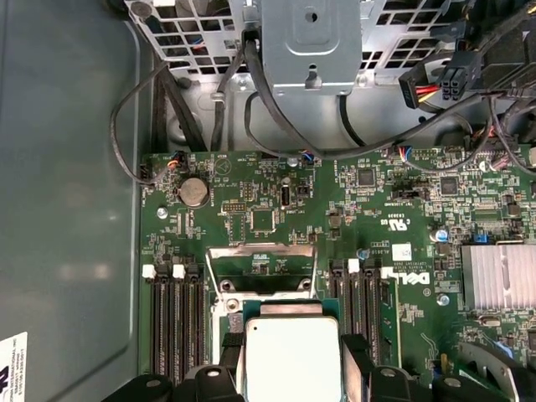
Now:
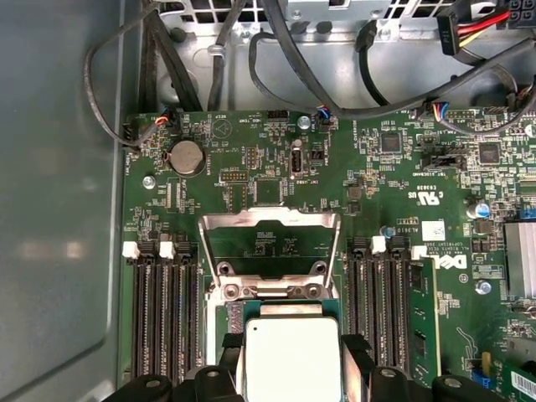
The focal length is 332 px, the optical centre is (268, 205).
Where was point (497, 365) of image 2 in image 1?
[450, 364]
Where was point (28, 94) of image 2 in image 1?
[73, 158]
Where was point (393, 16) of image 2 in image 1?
[368, 67]
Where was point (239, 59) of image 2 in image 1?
[237, 103]
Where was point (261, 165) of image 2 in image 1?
[257, 197]
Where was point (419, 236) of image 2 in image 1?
[389, 257]
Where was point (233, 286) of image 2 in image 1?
[233, 301]
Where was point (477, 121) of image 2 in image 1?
[439, 158]
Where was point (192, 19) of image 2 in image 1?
[196, 72]
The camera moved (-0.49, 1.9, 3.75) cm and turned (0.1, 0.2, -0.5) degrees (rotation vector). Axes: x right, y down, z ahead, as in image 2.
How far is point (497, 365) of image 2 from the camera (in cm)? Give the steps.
Match in image 1: (450, 364)
Lens distortion: small
Without the rotation = (450, 364) rotated by (-0.1, -0.2, 0.5) degrees = (447, 366)
Parallax in x = 447 - 497 = -50 px
Pixels from centre = 447 - 268 = 179 px
Depth = (focal length * move right - pixels from centre * move ahead) / parallax = (332 * (-0.49) - 179 * 3.75) / (-50) = (-162.68 - 671.25) / (-50) = -833.93 / (-50) = 16.7 cm
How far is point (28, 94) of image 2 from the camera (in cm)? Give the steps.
Match in image 1: (73, 158)
Lens distortion: small
Without the rotation = (73, 158) rotated by (-0.1, -0.2, 0.5) degrees = (72, 157)
Parallax in y = 157 - 94 = 63 px
Pixels from centre = 157 - 205 = -48 px
Depth = (focal length * move down - pixels from centre * move ahead) / parallax = (332 * 1.9 - (-48) * 3.75) / 63 = (630.8 - (-180)) / 63 = 810.8 / 63 = 12.9 cm
